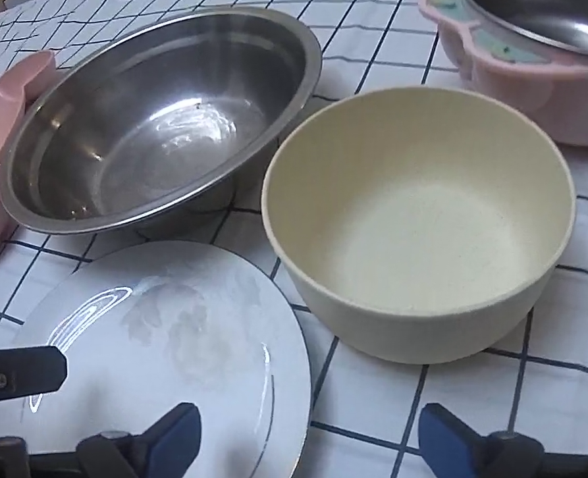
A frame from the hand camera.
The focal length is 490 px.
Prompt: Range to the surface at (1, 311)?
Options: 0.060 metres | 0.124 metres | 0.524 metres | 0.255 metres
Response: 0.255 metres

Prompt: Distance between the surface at (98, 450) and the white plate seen at (177, 351) please
Options: 0.081 metres | 0.130 metres
Response: 0.130 metres

Prompt: I need to know: is the cream bowl seen at (417, 226) over 0.5 metres from the camera?
Options: No | Yes
Response: No

Prompt: Give me the direct distance from the surface at (205, 55) to the cream bowl seen at (417, 226).
Options: 0.300 metres | 0.787 metres | 0.486 metres | 0.185 metres
Response: 0.185 metres

Prompt: which one closer to camera, the surface at (252, 254) or the surface at (512, 235)?
Options: the surface at (252, 254) | the surface at (512, 235)
Response: the surface at (512, 235)

Prompt: How far does the camera sit from the surface at (50, 76)?
Options: 0.721 metres | 0.387 metres
Response: 0.387 metres

Prompt: i need the depth for the white plate seen at (177, 351)
Options: 0.115 metres | 0.062 metres | 0.212 metres | 0.392 metres
Response: 0.212 metres

